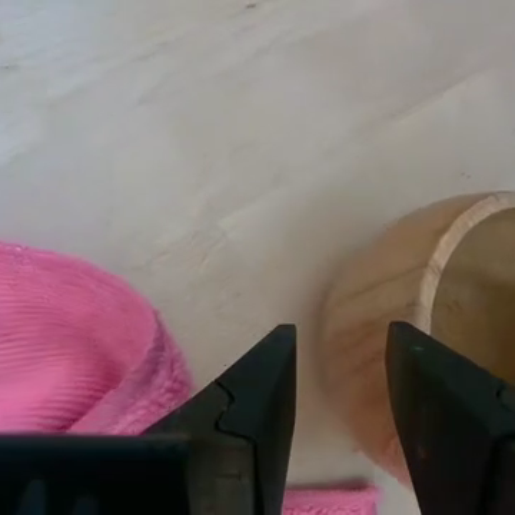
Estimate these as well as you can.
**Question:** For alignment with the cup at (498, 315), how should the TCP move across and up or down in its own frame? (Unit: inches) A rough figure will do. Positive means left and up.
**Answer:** -3, -1

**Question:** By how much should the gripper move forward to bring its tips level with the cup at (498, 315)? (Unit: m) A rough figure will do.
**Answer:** 0.06

